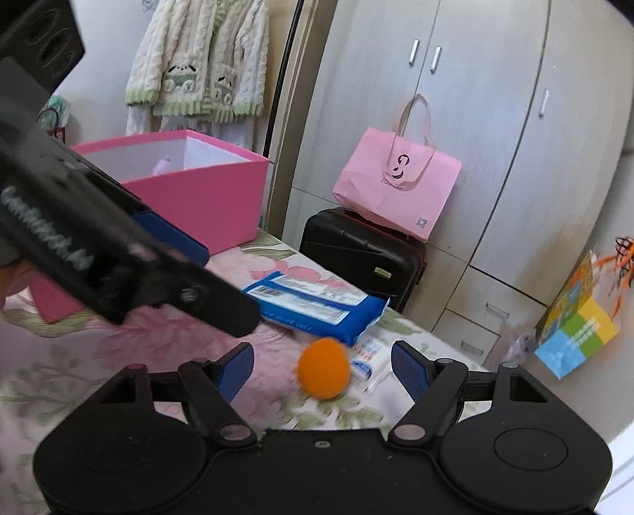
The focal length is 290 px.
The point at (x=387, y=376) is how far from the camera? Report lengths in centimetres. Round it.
25 centimetres
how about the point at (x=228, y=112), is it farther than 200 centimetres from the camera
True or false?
false
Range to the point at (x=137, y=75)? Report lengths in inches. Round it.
26 inches
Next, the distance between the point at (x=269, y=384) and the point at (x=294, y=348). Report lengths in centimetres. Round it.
5 centimetres
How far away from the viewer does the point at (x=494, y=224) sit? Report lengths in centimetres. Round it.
80 centimetres
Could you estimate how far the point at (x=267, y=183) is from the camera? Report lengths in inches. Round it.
50 inches
